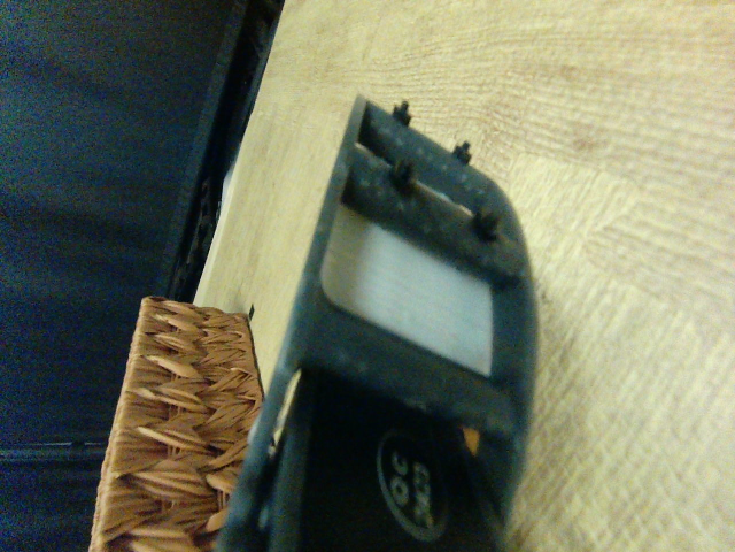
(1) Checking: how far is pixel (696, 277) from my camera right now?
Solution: 6 centimetres.
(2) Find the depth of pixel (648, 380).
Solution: 6 centimetres.
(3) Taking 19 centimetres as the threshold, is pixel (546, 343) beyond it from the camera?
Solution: No.
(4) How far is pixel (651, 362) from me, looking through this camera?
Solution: 7 centimetres.
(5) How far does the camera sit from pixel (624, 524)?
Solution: 6 centimetres.
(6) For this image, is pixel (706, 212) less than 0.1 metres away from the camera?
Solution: Yes.
